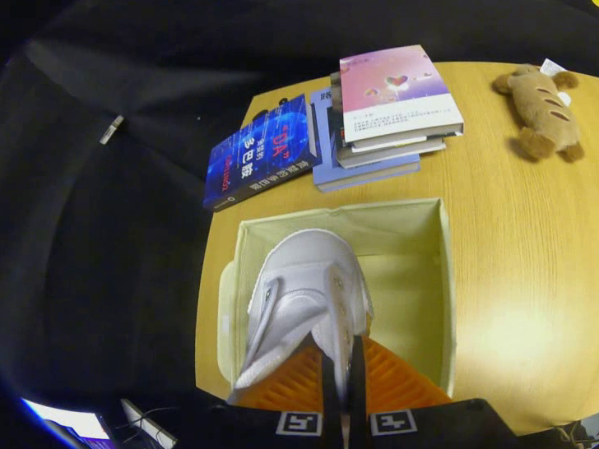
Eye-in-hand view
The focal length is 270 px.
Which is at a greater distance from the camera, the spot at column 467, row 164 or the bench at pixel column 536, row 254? The spot at column 467, row 164
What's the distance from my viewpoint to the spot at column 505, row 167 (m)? 0.307 m
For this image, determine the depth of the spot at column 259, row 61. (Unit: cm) 57.0 cm
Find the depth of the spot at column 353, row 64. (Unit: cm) 40.0 cm
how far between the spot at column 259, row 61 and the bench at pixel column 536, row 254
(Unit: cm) 74.8 cm
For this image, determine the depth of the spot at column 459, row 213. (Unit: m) 0.326 m
